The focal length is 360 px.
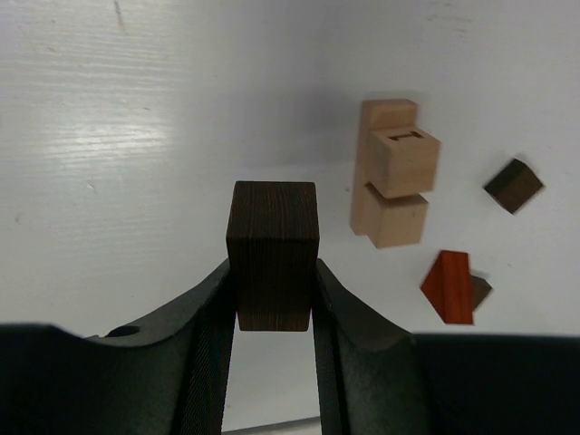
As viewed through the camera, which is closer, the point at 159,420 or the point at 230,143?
the point at 159,420

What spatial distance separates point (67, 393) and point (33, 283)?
247 millimetres

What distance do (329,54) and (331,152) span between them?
58 millimetres

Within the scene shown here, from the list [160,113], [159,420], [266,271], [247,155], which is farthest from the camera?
[247,155]

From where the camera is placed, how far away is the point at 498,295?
13.19 inches

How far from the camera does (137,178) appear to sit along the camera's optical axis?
212 mm

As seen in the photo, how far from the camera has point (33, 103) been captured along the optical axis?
18.1 centimetres

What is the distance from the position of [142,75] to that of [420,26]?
0.15 meters

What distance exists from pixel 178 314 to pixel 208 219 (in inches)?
6.10

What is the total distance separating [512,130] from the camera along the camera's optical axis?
0.788ft

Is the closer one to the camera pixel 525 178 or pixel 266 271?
pixel 266 271

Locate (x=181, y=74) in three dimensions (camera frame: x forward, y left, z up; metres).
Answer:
(0.186, 0.057, 0.077)

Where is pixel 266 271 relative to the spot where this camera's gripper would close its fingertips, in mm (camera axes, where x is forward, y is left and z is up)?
(-28, 2, 0)

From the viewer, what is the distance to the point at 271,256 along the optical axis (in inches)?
4.55

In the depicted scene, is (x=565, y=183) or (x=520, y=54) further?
(x=565, y=183)

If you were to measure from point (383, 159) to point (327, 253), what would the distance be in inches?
3.89

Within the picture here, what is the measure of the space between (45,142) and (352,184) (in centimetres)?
18.3

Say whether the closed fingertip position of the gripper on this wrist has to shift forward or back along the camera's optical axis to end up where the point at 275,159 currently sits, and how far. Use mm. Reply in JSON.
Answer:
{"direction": "forward", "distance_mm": 72}

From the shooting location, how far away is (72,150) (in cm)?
19.7

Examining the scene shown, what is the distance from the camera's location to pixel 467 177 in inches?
10.03

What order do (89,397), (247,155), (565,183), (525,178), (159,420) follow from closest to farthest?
(89,397), (159,420), (247,155), (525,178), (565,183)

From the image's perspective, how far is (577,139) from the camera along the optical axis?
0.25 metres

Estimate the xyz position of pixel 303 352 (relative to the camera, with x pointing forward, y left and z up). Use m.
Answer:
(0.328, -0.013, -0.123)

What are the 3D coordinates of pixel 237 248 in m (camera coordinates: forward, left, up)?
(0.114, 0.016, -0.009)

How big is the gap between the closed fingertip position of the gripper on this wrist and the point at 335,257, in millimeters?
131

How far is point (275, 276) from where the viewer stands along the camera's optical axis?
4.85 inches

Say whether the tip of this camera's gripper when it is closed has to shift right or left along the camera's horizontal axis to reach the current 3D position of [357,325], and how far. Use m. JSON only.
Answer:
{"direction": "right", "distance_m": 0.021}
